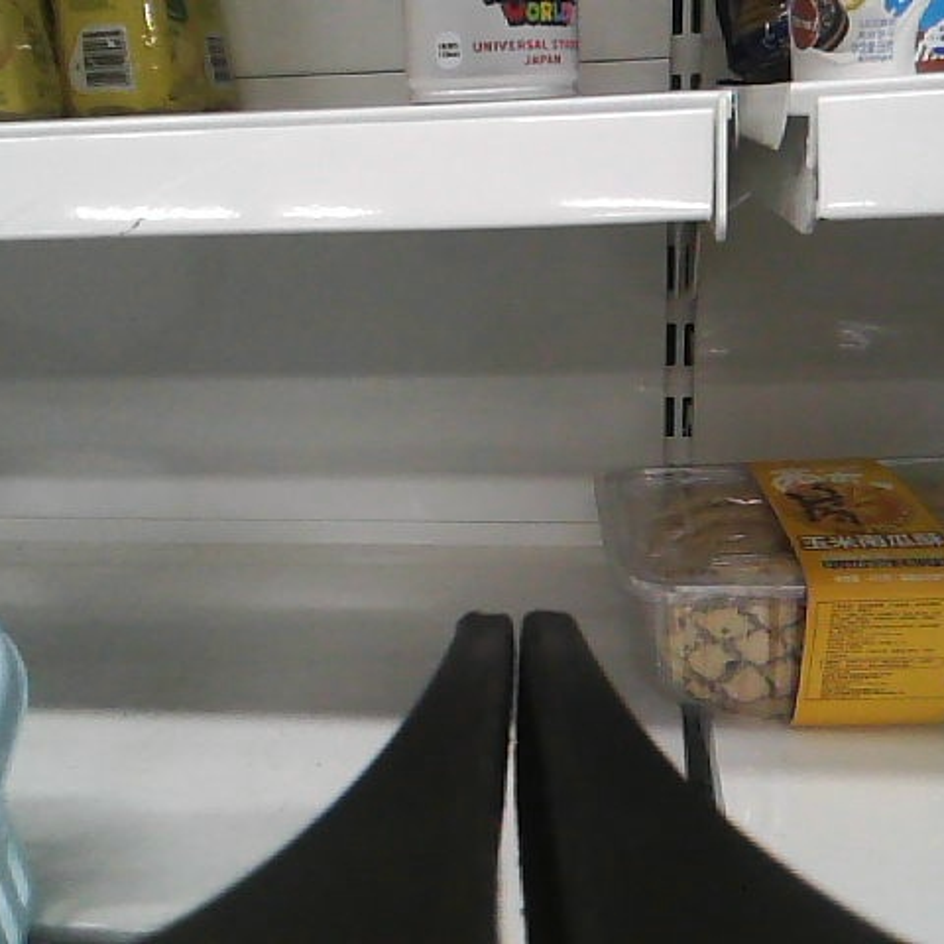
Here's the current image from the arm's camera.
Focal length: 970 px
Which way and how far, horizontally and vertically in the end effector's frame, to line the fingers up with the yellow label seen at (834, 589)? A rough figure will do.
Shift 140mm right and 144mm down.
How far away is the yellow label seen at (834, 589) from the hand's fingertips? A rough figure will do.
That's about 338mm.
